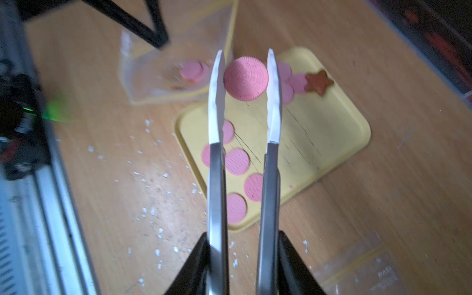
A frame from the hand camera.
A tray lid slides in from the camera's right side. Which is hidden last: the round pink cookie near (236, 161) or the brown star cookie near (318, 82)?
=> the round pink cookie
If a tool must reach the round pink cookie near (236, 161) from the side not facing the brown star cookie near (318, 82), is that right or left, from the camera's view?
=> left
